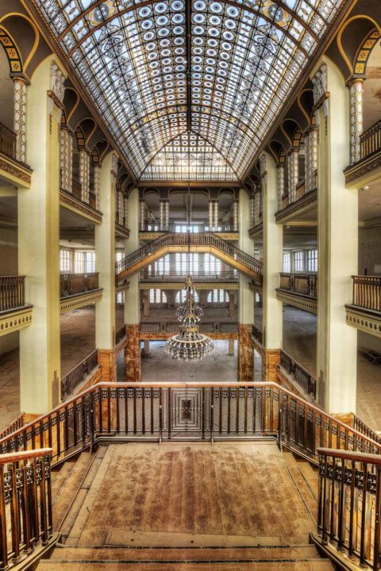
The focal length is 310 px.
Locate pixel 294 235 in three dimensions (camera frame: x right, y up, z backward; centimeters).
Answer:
(630, 299, -1900)

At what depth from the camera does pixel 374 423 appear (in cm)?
895

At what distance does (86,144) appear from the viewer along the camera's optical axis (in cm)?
1284

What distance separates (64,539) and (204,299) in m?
23.3

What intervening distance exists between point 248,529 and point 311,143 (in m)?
11.0

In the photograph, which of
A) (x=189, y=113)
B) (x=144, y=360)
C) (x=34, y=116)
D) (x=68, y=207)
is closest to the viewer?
(x=34, y=116)

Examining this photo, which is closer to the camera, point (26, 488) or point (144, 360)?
point (26, 488)

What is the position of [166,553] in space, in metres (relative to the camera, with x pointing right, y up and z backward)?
(-0.27, -2.95, -3.46)

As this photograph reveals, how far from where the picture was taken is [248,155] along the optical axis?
1731 centimetres

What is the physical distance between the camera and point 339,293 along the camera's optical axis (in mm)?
8750

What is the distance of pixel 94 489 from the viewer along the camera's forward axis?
4.59 metres

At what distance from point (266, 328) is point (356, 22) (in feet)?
37.1

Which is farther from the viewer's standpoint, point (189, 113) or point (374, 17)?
point (189, 113)

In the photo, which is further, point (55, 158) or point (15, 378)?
point (15, 378)

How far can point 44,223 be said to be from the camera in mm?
8570

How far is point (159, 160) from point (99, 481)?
19.0 metres

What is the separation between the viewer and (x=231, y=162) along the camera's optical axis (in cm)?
2000

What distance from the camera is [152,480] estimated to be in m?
4.80

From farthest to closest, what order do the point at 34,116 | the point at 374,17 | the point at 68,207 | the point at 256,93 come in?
the point at 256,93, the point at 68,207, the point at 34,116, the point at 374,17

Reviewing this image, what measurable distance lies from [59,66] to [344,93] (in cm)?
797

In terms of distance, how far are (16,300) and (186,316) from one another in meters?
4.87

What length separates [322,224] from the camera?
9203 mm

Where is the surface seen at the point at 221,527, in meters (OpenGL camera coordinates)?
(0.38, -3.05, -3.96)
